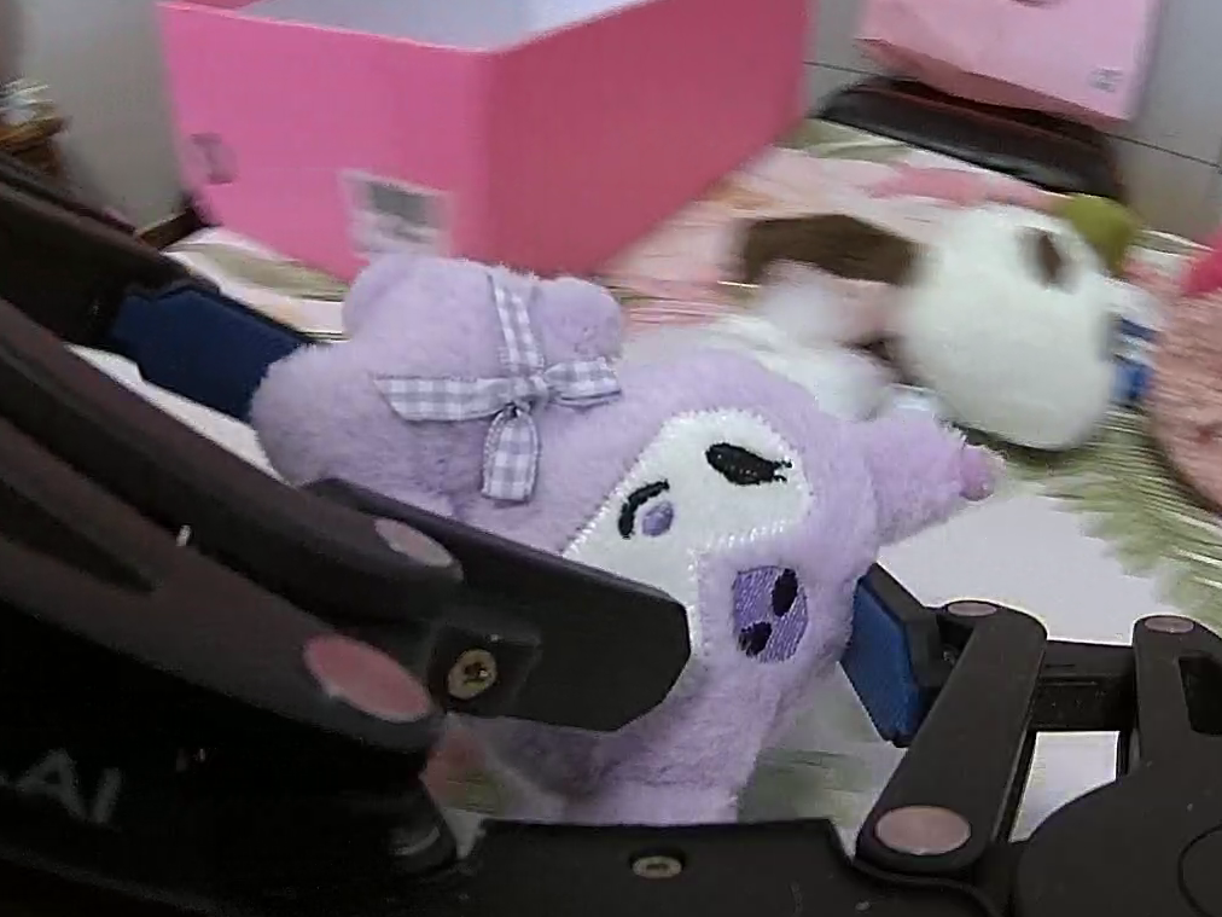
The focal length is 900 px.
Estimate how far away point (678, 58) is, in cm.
35.6
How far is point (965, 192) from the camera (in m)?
0.45
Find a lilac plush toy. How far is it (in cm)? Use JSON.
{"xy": [475, 398], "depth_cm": 11.5}
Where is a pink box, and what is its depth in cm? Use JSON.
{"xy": [522, 87], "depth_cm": 27.6}
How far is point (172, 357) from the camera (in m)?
0.13
